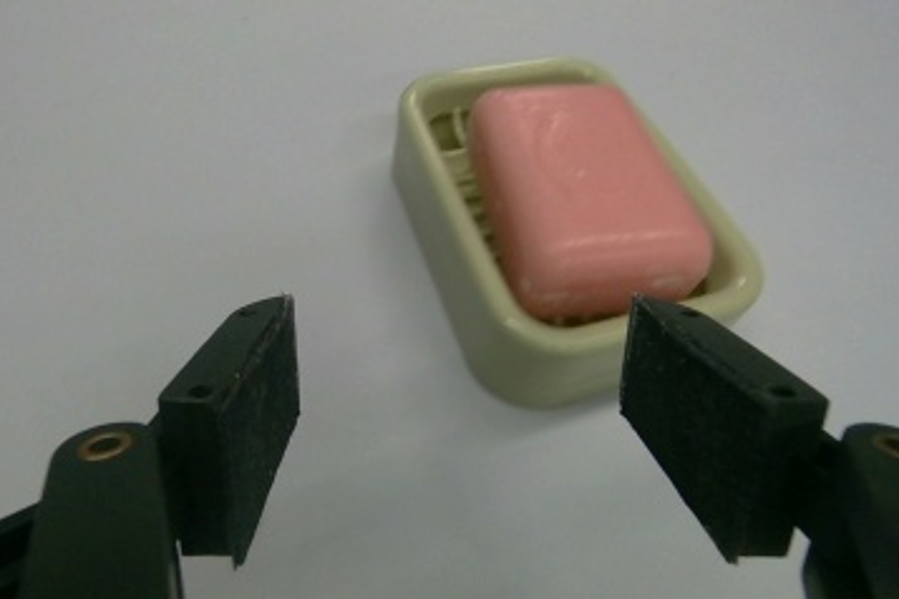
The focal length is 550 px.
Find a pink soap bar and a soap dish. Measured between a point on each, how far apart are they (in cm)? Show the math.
Pink soap bar: pixel (600, 232), depth: about 14.4 cm
Soap dish: pixel (542, 363), depth: about 14.5 cm
Difference across the image: about 3.8 cm
Depth difference = 14.5 - 14.4 = 0.1 cm
Straight-line distance = sqrt(difference across the image^2 + depth difference^2) = sqrt(3.8^2 + 0.1^2) = 3.8 cm
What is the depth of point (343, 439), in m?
0.154
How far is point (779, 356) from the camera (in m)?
0.175
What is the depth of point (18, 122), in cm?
22.2
